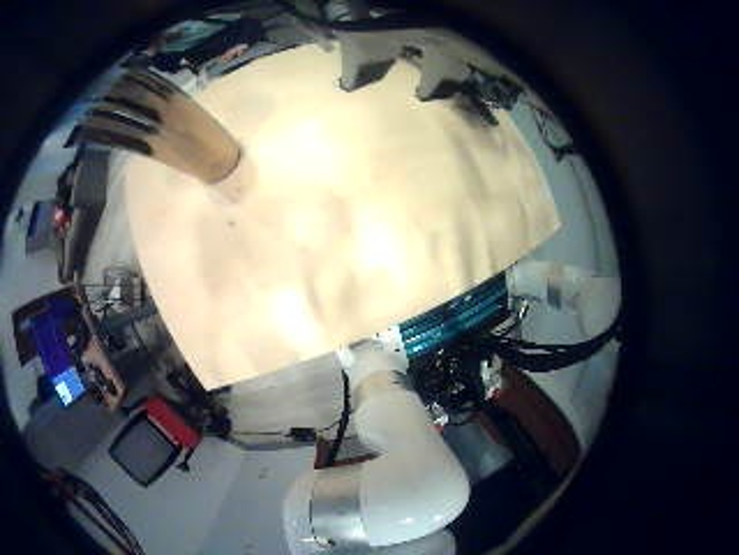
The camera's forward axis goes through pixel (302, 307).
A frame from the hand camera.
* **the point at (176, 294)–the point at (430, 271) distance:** 20.5 inches
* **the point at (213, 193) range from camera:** 10.5 inches
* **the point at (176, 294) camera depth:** 13.3 inches
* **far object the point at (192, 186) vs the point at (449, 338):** the point at (449, 338)
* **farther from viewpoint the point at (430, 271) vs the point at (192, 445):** the point at (192, 445)
